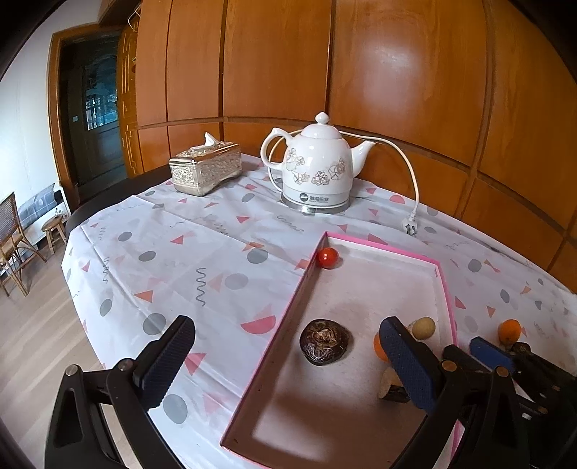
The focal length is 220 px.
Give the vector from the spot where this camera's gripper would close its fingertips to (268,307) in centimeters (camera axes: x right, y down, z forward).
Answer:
(-2.1, 3.0, 12.0)

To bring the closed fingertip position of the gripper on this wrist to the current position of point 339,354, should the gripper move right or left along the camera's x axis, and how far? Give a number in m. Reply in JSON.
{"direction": "right", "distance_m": 0.049}

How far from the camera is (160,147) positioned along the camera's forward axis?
897mm

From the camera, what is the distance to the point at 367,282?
28.3 centimetres

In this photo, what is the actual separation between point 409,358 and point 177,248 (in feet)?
1.143

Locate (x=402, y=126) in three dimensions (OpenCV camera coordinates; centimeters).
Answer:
(26.7, -28.7, 39.9)

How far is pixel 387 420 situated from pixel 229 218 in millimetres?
400

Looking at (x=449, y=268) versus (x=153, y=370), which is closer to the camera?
(x=153, y=370)

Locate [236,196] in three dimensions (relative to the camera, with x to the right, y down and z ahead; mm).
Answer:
(-115, -125, 487)

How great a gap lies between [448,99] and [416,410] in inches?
22.01

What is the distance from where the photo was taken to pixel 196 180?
1.552ft

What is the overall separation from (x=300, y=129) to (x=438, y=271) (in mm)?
490

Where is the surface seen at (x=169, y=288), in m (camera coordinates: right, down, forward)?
(-0.155, 0.048, 0.261)

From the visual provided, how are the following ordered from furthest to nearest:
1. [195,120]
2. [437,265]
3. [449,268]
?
[195,120] > [449,268] > [437,265]

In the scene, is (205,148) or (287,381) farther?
(205,148)

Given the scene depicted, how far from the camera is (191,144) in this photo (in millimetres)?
775

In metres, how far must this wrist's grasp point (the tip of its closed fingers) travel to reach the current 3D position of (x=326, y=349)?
0.082

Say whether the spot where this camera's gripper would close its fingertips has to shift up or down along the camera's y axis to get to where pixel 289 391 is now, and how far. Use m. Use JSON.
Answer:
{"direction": "down", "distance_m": 0.089}

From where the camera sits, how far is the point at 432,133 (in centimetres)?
36.7

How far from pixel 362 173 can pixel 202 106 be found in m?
0.625

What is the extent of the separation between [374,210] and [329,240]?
0.196m

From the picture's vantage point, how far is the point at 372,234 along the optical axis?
36.3cm

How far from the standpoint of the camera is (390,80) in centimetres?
34.9

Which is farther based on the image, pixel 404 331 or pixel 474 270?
pixel 474 270

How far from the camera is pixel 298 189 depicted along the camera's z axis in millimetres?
424

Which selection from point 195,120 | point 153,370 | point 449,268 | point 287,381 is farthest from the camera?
point 195,120

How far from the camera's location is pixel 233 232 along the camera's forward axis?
0.371 meters
